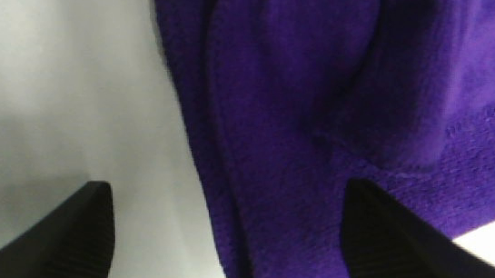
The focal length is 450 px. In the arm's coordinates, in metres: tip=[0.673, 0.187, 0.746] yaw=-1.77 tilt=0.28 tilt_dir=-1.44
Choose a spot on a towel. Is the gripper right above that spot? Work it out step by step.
Towel: pixel (329, 98)
Where the gripper would land: (213, 189)
Gap right in the picture: about 0.036 m
Gap up in the picture: about 0.027 m
Picture right, in the arm's axes = (cos(yaw), sin(yaw)) = (cos(-1.77), sin(-1.77)) = (-0.198, -0.980)
Picture up, in the arm's axes = (-sin(yaw), cos(yaw)) = (0.980, -0.198)
Move = gap right * picture right + gap up * picture up = 0.036 * (-0.198, -0.980) + 0.027 * (0.980, -0.198) = (0.019, -0.041) m
Target = tip + move = (0.673, 0.187) + (0.019, -0.041) = (0.692, 0.146) m
Distance to move = sqrt(0.019^2 + (-0.041)^2) = 0.045 m
Lined up (within 0.02 m)? 0.045 >= 0.02, so no
